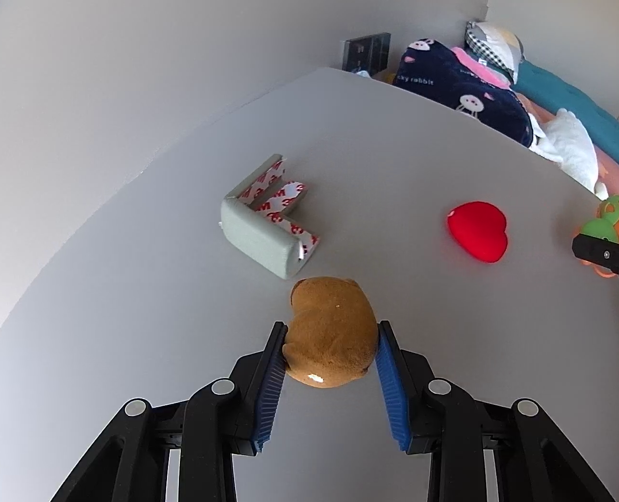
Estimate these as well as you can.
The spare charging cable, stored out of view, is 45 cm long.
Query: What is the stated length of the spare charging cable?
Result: The spare charging cable is 45 cm long.
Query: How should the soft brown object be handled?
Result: Grip it gently, without squeezing hard
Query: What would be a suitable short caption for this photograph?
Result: Robotic gripper at work on a tabletop
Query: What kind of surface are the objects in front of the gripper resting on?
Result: A plain, smooth grey surface
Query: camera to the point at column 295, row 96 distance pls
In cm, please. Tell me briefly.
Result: Approximately 30.8 cm.
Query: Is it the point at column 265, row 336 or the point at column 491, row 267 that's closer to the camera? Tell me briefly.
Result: Looks like the point at column 265, row 336.
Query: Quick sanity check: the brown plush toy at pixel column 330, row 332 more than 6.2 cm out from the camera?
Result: yes
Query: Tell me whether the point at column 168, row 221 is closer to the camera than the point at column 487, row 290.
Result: no
